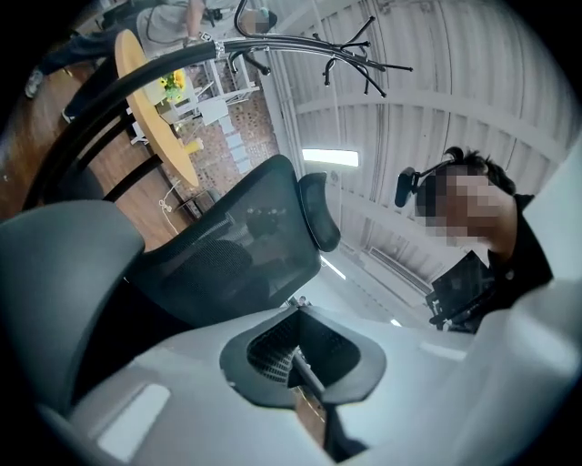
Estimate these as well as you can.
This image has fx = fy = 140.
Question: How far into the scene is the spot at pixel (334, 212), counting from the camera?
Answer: 286.3 centimeters, roughly.

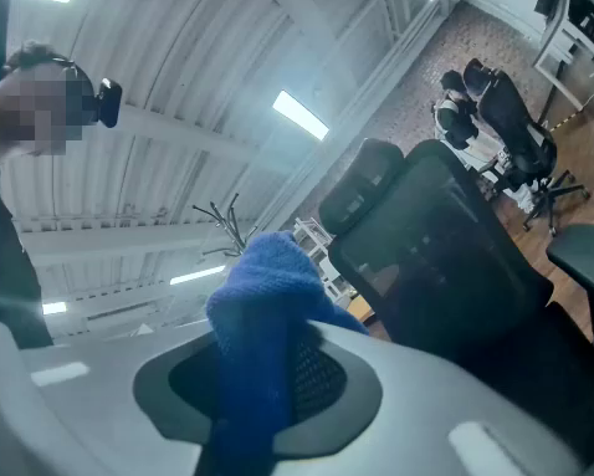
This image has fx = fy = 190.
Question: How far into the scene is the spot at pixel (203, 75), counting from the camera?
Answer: 120.6 centimeters, roughly.

